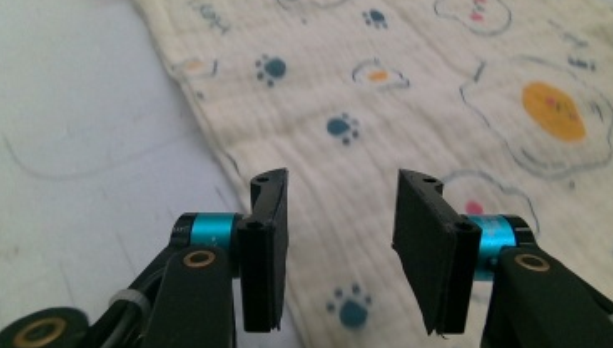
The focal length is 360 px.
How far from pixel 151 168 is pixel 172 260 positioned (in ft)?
0.305

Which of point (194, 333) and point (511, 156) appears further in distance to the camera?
point (511, 156)

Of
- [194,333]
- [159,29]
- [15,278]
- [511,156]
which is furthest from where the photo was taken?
[159,29]

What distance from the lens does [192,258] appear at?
0.069 meters

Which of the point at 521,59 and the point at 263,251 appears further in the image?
the point at 521,59

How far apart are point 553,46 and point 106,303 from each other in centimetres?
27.8

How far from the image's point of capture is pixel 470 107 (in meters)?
0.188

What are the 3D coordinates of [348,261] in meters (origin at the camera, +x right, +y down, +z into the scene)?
(0.016, 0.033, 0.135)

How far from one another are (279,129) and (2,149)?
11.5 centimetres

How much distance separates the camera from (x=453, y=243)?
0.072m

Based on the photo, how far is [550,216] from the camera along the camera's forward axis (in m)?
0.154

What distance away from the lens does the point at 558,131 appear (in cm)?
18.5

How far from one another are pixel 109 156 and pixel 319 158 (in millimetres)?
89

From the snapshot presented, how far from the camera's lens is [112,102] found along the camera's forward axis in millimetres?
168

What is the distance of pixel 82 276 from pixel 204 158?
0.205 feet

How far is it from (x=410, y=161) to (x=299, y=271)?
73mm

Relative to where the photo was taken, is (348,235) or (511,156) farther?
(511,156)

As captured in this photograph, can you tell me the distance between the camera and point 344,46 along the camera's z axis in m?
0.208

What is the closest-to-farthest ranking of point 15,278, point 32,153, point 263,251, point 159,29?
point 263,251 → point 15,278 → point 32,153 → point 159,29

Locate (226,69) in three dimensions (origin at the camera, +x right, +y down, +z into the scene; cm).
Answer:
(-4.1, -5.4, 18.8)

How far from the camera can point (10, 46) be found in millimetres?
184

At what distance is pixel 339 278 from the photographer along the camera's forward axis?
13.1cm

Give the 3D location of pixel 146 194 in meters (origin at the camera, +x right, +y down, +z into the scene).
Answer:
(-0.063, 0.008, 0.143)
